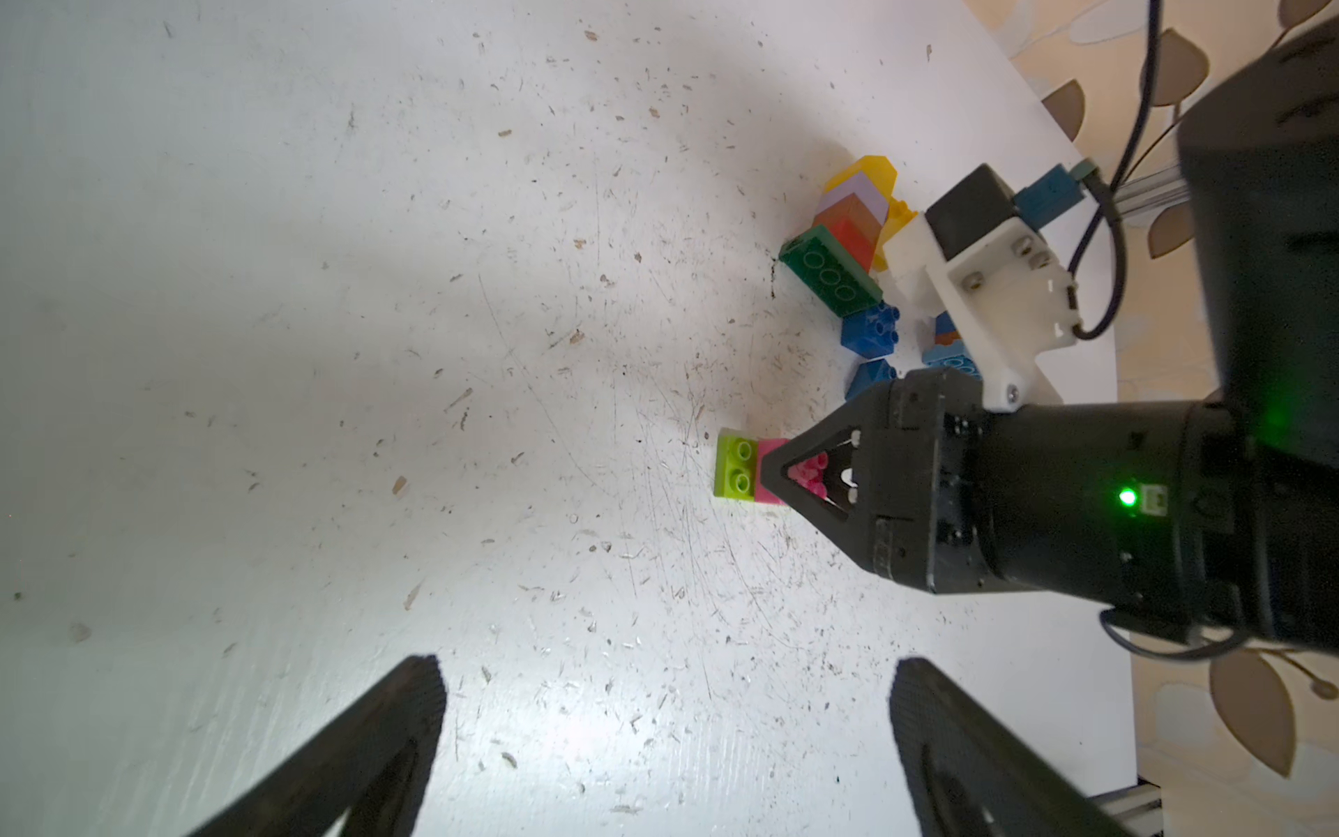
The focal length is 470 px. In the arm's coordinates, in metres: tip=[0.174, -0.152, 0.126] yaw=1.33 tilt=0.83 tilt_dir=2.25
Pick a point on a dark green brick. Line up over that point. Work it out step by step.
Dark green brick: at (816, 257)
Spot straight below the gripper: (510, 591)
Gap right in the image ~ 0.171 m
Gap up in the image ~ 0.173 m
Image right, in the arm's axes = (cos(yaw), sin(yaw)) = (cos(1.33), sin(1.33)) = (0.238, 0.971)
Image up, in the arm's axes = (-sin(yaw), cos(yaw)) = (-0.971, 0.238)
Move = gap right * image right + gap up * image up = 0.171 * (0.238, 0.971) + 0.173 * (-0.971, 0.238) = (-0.127, 0.207) m
Target = tip + move = (0.174, -0.152) + (-0.127, 0.207) = (0.047, 0.055) m
Distance to move = sqrt((-0.127)**2 + 0.207**2) = 0.243 m
Lined up already (within 0.02 m)? 0.243 >= 0.02, so no
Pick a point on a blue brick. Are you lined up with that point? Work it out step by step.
Blue brick: at (872, 326)
Spot straight below the gripper: (510, 591)
Gap right in the image ~ 0.216 m
Gap up in the image ~ 0.138 m
Image right, in the arm's axes = (cos(yaw), sin(yaw)) = (cos(1.33), sin(1.33)) = (0.238, 0.971)
Image up, in the arm's axes = (-sin(yaw), cos(yaw)) = (-0.971, 0.238)
Move = gap right * image right + gap up * image up = 0.216 * (0.238, 0.971) + 0.138 * (-0.971, 0.238) = (-0.083, 0.243) m
Target = tip + move = (0.174, -0.152) + (-0.083, 0.243) = (0.091, 0.091) m
Distance to move = sqrt((-0.083)**2 + 0.243**2) = 0.257 m
Lined up (within 0.02 m)? 0.257 >= 0.02, so no
